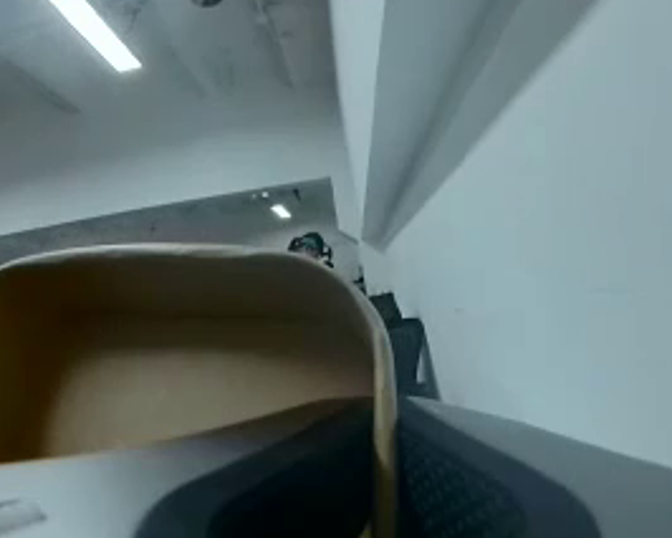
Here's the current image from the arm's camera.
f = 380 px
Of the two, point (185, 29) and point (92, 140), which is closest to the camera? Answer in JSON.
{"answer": "point (185, 29)"}

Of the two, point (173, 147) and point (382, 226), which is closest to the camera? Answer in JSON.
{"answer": "point (382, 226)"}

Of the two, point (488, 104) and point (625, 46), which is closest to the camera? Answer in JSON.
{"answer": "point (625, 46)"}

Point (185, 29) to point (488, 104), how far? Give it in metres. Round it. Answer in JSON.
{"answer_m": 3.0}

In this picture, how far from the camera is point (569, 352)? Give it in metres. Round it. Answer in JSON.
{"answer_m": 0.5}

